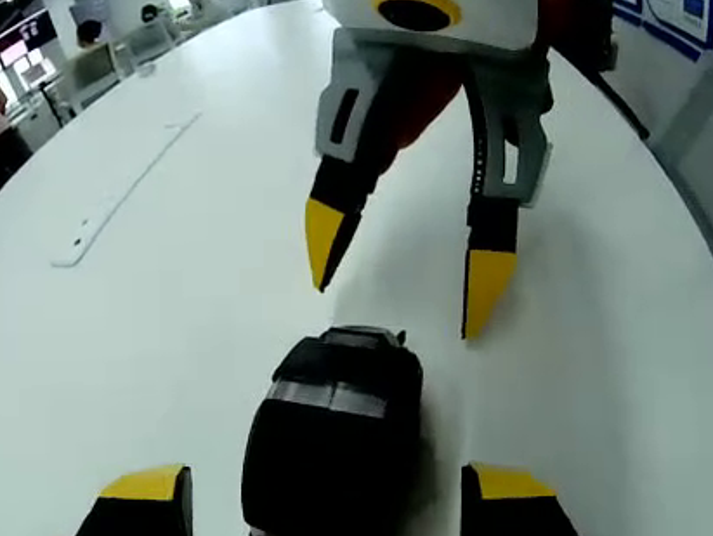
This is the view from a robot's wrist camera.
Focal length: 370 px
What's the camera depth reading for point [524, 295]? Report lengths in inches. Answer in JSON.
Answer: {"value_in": 8.0}
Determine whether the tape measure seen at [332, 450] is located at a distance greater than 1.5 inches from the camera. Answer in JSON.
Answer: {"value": true}
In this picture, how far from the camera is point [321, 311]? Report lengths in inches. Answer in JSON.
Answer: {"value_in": 8.5}
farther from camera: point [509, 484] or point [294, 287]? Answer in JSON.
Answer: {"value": "point [294, 287]"}
